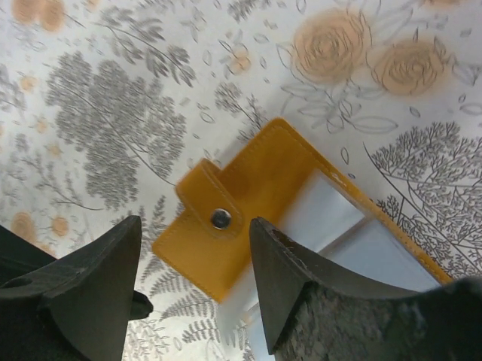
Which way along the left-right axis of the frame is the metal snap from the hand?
Right
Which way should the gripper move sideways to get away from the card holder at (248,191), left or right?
Left
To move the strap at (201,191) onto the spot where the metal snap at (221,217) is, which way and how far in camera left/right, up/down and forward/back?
Right: 1.0 cm, down: 1.3 cm, forward: 0.0 cm
